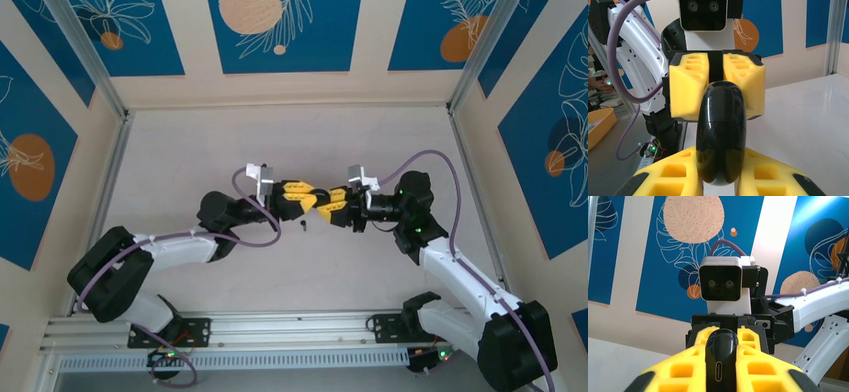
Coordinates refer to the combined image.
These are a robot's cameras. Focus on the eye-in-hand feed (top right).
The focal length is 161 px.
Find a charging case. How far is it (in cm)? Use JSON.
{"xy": [720, 130], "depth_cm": 6.2}
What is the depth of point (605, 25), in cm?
33.2
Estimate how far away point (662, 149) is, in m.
0.504
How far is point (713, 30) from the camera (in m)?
0.151
